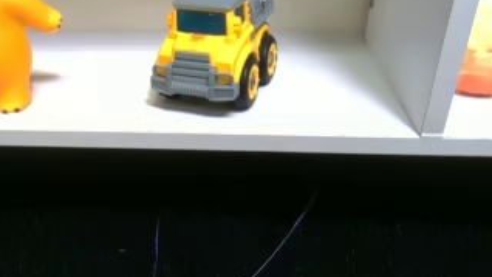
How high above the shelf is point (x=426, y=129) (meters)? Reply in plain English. Its height is 0.000 meters.
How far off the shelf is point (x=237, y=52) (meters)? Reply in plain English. Its height is 0.041 meters.
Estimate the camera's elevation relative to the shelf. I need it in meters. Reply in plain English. It's 0.145 meters up.
